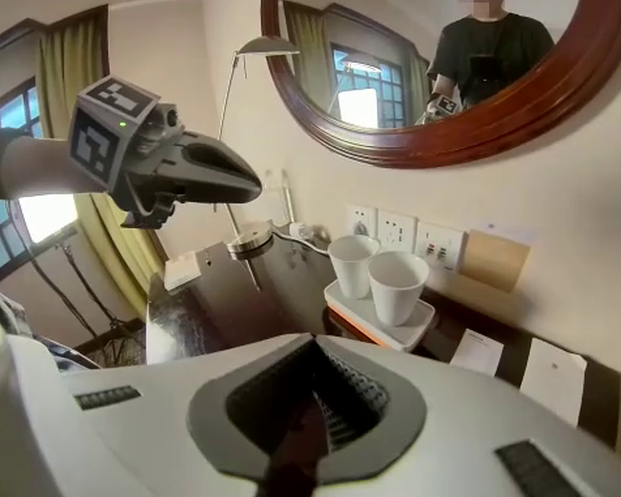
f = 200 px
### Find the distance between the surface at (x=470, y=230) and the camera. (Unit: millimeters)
around 269 millimeters

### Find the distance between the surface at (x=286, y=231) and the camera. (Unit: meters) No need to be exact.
around 0.71 meters

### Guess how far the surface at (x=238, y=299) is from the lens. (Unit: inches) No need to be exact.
around 18 inches

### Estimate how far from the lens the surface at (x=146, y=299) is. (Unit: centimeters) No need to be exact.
around 114 centimeters

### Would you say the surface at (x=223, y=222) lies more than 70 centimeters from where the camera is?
yes

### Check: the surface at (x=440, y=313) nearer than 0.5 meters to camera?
yes

